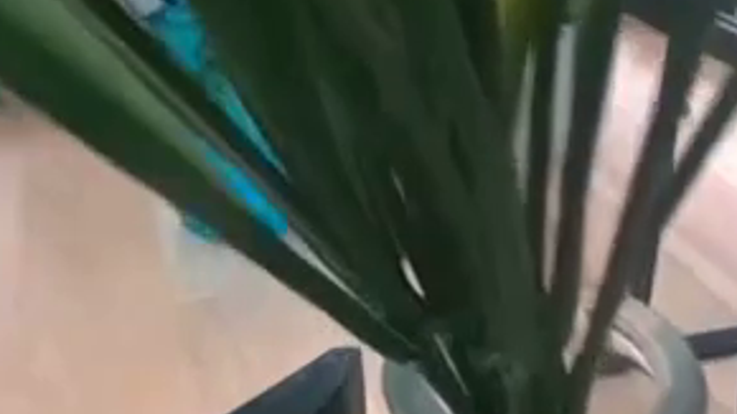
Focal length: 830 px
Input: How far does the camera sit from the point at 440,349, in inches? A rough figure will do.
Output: About 3 in
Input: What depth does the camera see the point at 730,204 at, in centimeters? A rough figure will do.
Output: About 33 cm
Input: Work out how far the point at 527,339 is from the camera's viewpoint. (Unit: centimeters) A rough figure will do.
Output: About 8 cm
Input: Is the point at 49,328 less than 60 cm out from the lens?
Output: Yep
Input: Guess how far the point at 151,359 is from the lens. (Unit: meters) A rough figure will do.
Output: About 0.27 m
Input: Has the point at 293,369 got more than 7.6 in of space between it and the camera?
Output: Yep
